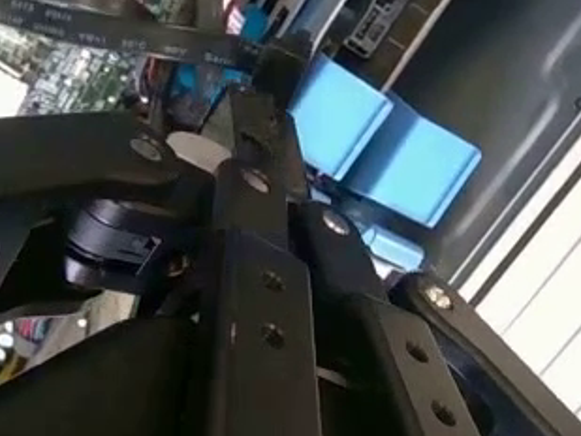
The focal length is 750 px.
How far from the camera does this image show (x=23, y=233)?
0.09m

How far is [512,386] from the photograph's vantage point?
4.21 inches

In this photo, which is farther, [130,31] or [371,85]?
[371,85]

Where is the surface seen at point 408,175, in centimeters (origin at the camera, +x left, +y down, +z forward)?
(-3.2, -1.2, 20.6)

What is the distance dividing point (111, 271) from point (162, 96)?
149mm

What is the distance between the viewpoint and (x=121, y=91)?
316 mm

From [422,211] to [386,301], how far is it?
0.10 meters

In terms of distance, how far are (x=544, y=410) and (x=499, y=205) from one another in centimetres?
11.7

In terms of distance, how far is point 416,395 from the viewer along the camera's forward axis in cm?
8.6

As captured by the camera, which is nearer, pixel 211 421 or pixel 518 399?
pixel 211 421

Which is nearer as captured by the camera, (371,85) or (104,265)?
(104,265)

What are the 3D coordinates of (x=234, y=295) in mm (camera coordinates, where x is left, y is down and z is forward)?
(7, 9, 87)

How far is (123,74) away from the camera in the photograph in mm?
313

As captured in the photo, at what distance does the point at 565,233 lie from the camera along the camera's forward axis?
417mm

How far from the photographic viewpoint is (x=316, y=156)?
7.80 inches

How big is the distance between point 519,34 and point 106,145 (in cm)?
18.3

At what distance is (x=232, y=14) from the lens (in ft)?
0.81

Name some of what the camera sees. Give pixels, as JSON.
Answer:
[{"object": "black disk wire", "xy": [78, 8]}]
